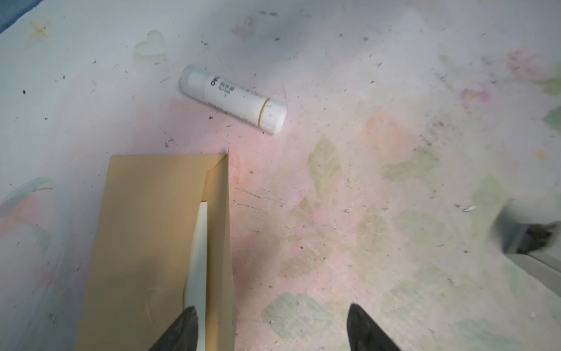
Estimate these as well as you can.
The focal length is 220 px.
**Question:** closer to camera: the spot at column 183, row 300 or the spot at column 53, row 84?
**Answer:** spot at column 183, row 300

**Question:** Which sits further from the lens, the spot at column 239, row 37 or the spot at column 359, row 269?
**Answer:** spot at column 239, row 37

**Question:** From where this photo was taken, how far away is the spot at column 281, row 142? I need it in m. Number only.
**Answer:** 0.202

